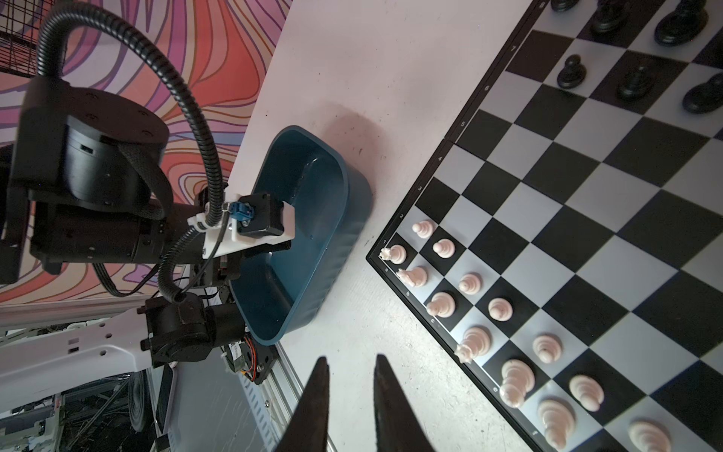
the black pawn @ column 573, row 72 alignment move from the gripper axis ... right 16.0 centimeters, then up 9.7 centimeters
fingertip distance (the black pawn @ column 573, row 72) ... 23.4 centimeters
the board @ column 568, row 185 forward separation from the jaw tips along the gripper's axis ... 11.0 centimeters
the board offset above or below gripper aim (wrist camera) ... up 3.0 centimeters
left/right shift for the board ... right 15.9 centimeters
